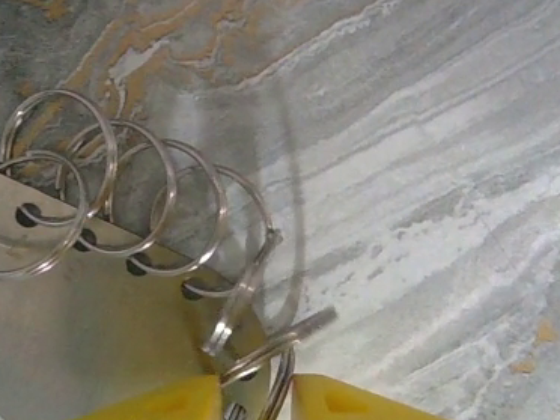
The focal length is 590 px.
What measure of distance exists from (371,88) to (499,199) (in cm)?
3.1

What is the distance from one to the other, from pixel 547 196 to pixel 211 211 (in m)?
0.062

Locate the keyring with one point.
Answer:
[255, 387]

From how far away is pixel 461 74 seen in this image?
0.107 metres

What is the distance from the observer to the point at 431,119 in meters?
0.107

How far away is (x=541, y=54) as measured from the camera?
0.108 meters

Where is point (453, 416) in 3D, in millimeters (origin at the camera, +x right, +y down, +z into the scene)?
(33, 39, 114)

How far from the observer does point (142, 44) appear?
0.099m

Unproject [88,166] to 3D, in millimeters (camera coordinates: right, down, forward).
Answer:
(-33, -8, 100)

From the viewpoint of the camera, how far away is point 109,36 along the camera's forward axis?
0.098m

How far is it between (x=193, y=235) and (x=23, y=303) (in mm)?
32

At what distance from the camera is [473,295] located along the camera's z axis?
0.367 ft

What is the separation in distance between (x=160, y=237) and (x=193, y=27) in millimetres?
37

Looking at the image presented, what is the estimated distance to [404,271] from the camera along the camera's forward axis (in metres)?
0.110

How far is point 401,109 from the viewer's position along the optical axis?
0.106m
